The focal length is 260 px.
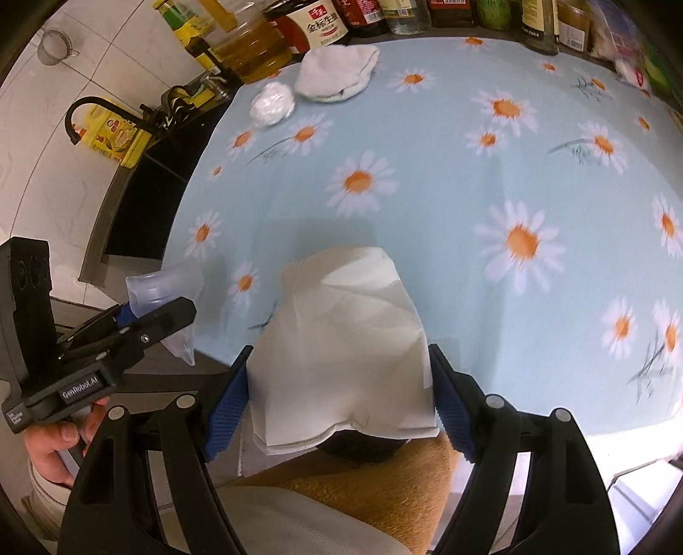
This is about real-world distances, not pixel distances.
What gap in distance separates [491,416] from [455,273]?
0.356 feet

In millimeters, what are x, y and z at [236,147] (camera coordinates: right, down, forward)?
(-132, -176, 289)

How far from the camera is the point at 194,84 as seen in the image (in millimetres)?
413

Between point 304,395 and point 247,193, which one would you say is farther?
point 247,193

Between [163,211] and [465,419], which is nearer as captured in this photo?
[465,419]

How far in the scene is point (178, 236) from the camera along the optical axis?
11.42 inches

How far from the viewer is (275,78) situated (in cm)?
31.1

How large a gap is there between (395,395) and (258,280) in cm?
16.0

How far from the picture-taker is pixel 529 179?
0.145 meters

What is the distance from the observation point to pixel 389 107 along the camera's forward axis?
0.209 meters

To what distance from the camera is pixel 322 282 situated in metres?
0.091

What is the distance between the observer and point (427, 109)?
19.3 cm

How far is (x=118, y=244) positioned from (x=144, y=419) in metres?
0.695

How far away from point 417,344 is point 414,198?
0.396ft

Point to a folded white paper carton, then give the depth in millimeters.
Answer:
(341, 340), 94 millimeters

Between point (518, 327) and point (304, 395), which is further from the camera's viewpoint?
point (518, 327)

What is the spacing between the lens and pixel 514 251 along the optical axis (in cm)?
14.3

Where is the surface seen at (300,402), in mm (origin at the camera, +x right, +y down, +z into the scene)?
(-14, 46, 92)
